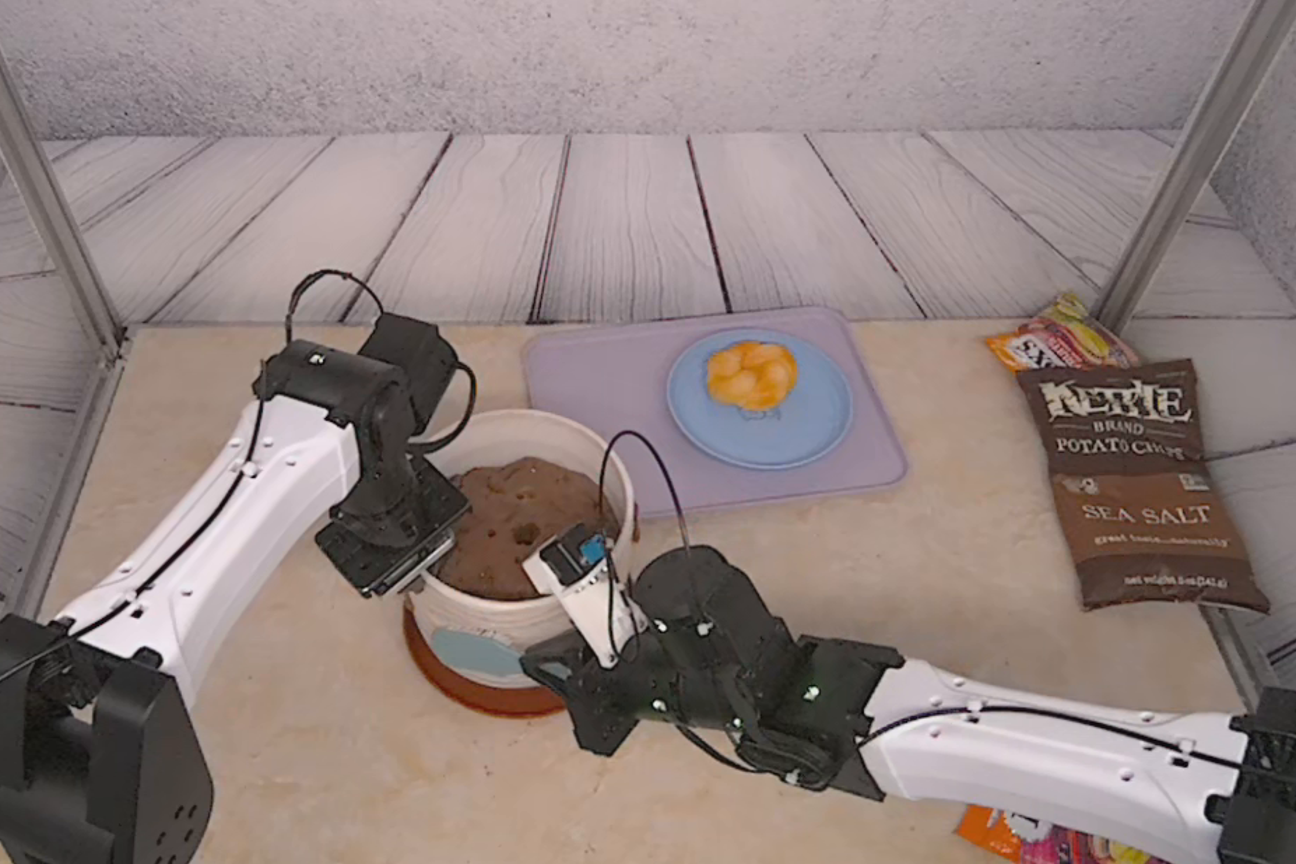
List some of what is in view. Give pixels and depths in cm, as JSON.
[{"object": "knotted bread roll", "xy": [748, 373], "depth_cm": 113.8}, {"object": "brown Kettle chips bag", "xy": [1142, 524], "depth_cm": 102.8}, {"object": "blue plate", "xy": [747, 397], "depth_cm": 113.2}, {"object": "orange snack packet", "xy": [1063, 337], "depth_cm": 117.3}]
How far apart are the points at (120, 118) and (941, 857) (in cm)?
101.2
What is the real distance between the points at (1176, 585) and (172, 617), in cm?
90.6
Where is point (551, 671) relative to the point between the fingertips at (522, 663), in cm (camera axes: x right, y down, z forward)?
2.2, 0.4, -1.1
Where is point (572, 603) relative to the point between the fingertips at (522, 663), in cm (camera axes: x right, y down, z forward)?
3.6, -6.1, -8.2
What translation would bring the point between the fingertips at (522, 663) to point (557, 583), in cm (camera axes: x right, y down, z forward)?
2.6, -7.4, -8.2
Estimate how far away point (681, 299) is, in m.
1.25
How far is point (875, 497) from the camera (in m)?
1.09
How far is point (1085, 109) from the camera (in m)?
1.06
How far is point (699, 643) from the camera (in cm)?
62.1
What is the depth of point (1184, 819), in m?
0.46
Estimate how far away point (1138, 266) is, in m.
1.17
